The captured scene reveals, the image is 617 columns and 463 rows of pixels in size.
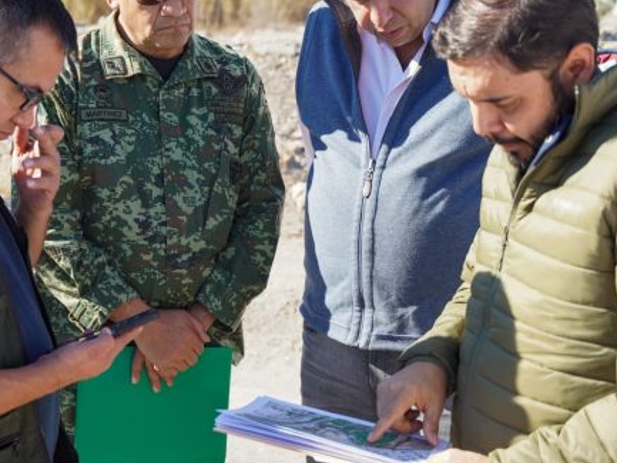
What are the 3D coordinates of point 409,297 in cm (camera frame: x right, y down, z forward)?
(28, 18, 299)

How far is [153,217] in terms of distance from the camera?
10.2 ft

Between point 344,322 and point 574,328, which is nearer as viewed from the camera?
point 574,328

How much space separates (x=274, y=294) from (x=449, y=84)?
3718mm

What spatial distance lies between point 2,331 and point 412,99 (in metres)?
1.40

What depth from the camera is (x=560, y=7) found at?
1.97 m

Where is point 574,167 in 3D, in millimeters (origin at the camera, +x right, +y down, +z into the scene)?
(503, -122, 2039)

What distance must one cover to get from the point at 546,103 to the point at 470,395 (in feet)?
2.11

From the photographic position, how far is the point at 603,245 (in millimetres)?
1954

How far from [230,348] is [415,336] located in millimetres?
560

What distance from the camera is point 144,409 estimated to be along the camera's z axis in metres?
3.08

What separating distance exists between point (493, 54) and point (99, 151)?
4.74 ft

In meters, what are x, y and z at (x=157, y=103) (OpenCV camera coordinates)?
(-0.45, -0.39, 3.14)

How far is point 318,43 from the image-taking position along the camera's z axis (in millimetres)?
3166

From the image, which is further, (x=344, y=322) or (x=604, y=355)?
(x=344, y=322)

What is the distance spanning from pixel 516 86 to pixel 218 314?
1436mm

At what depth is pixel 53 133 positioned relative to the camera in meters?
2.46

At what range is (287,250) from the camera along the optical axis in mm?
7253

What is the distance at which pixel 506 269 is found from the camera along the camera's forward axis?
219 cm

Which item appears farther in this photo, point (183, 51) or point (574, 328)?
point (183, 51)

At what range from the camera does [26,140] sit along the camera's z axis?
2459mm
